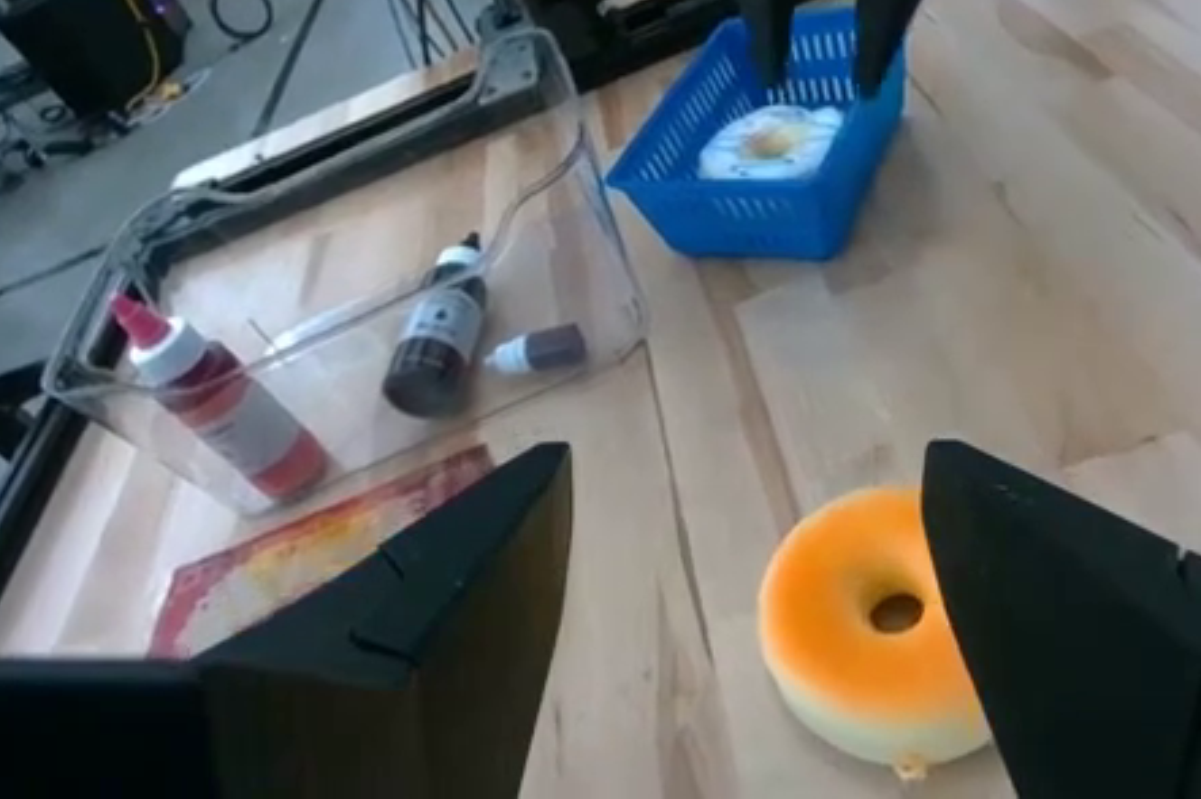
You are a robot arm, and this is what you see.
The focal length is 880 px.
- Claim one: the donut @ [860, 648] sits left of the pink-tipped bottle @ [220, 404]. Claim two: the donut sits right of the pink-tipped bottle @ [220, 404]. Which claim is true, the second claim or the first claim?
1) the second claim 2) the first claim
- 1) the second claim
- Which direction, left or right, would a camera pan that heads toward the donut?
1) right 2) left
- 1) right
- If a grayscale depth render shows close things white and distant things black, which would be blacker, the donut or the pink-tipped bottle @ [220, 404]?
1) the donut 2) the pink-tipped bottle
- 2) the pink-tipped bottle
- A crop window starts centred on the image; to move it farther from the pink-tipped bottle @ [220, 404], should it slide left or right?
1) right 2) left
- 1) right
